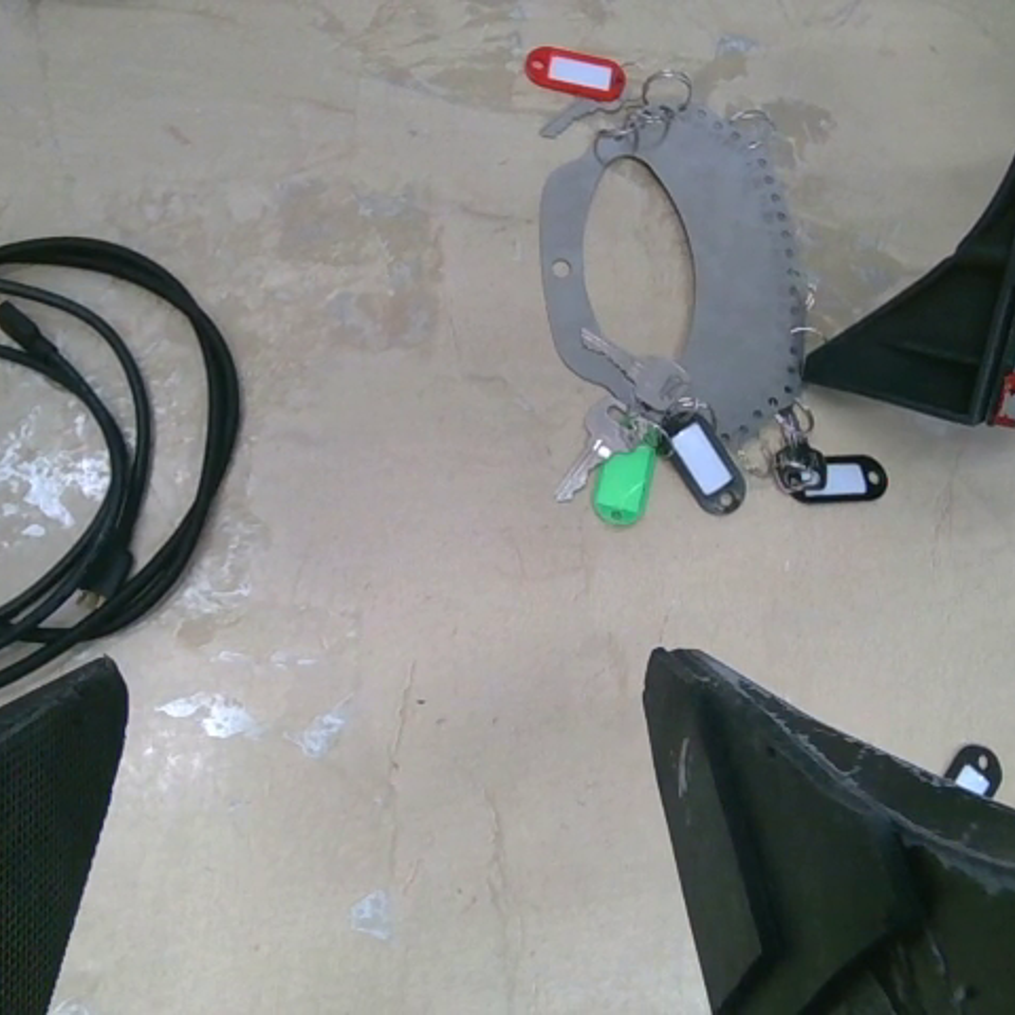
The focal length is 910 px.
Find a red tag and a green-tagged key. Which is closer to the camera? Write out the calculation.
Red tag: at (567, 72), depth ≈ 43.4 cm
Green-tagged key: at (622, 476), depth ≈ 38.8 cm
Compare the depths: 38.8 < 43.4
Closer to the camera: green-tagged key
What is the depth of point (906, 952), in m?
0.069
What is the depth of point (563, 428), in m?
0.396
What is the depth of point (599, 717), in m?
0.369
